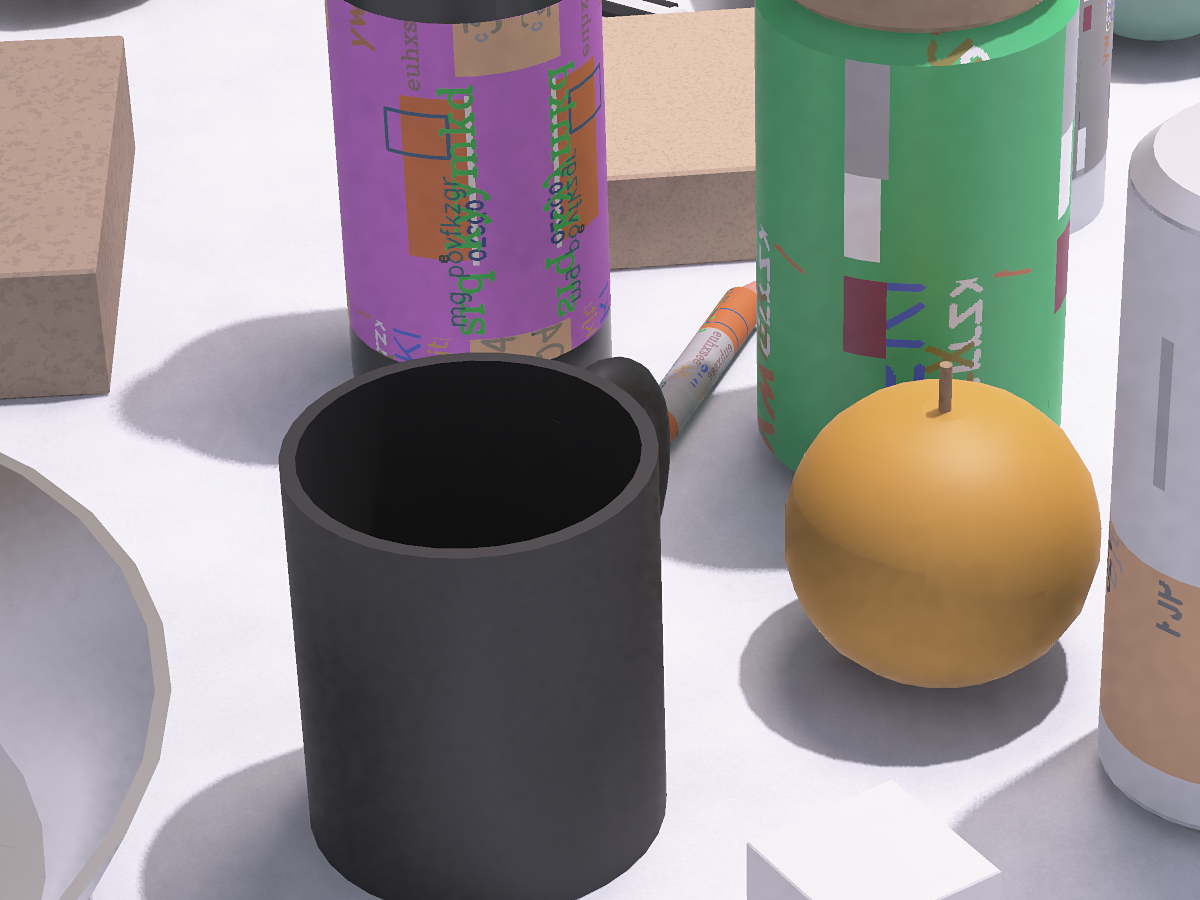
What margin of depth does the point at (x=270, y=483) have over the mug at (x=483, y=653) (m)? Roughly is fine. Format: JSON
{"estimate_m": 0.16}
How far does the point at (x=957, y=150) lie from the point of view of this shot (m)? Roughly is fine. Format: JSON
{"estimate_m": 0.75}
Give me the depth of the point at (x=1046, y=624). Use m. Roughly is fine. Format: JSON
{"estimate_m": 0.73}
Depth of the point at (x=821, y=163) from the viewer (m)? Roughly is fine. Format: JSON
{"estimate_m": 0.76}
What's the difference between how far the point at (x=1089, y=29) is and how far the point at (x=916, y=513) is from the camera (m)? Roughly is fine. Format: JSON
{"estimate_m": 0.16}
How far from the point at (x=270, y=483) is the mug at (x=483, y=653) (m)? Roughly is fine. Format: JSON
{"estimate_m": 0.17}
How far off is the point at (x=333, y=172) from whoever took this picture (m)? Roughly is fine. Format: JSON
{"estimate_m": 0.94}
